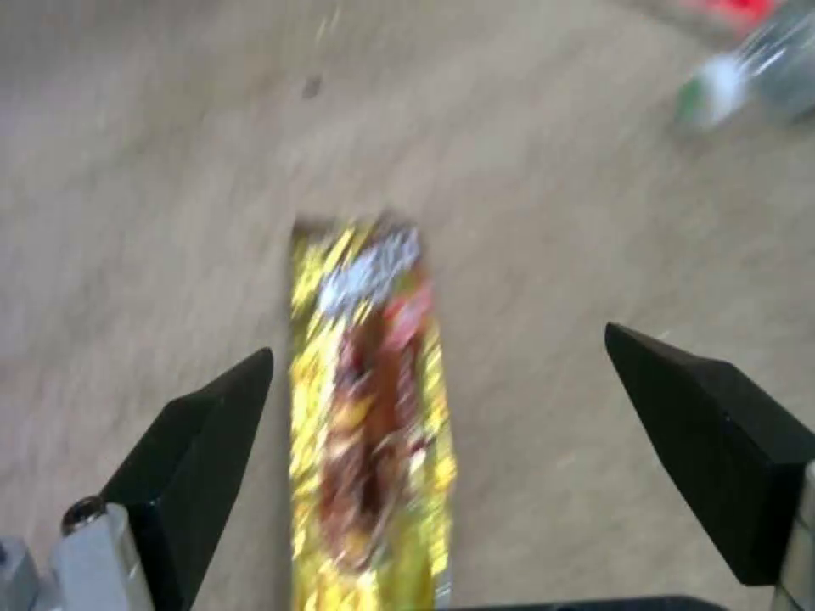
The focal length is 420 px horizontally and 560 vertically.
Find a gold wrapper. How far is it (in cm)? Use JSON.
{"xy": [373, 407], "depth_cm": 19.7}
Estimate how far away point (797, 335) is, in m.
0.238
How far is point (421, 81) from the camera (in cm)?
30.6
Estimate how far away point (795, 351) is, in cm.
23.4
